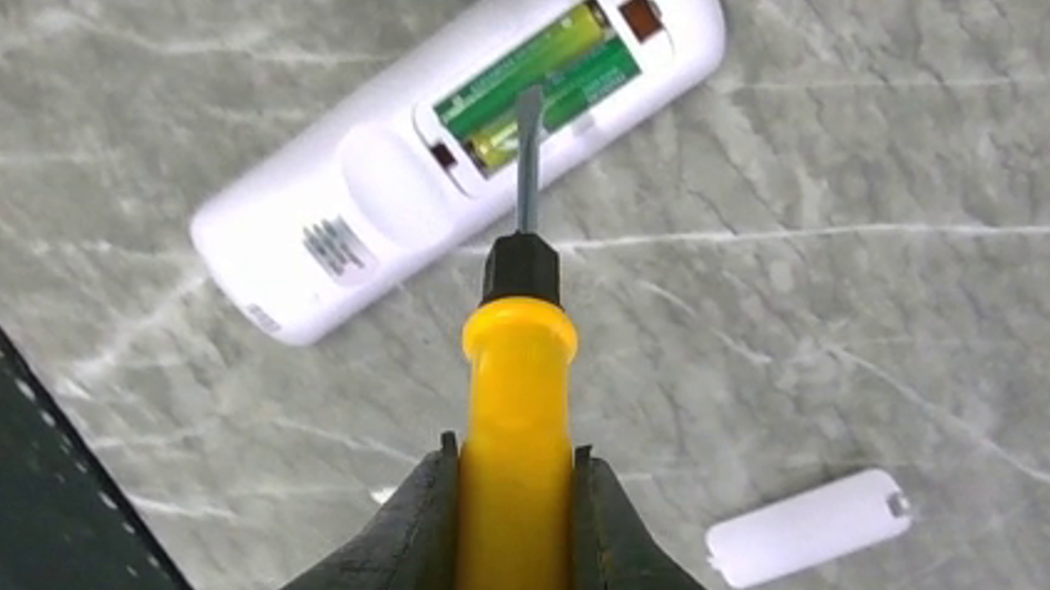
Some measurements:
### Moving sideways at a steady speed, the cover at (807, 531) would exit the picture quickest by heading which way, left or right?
right

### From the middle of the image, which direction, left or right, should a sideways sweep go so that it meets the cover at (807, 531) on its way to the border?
right

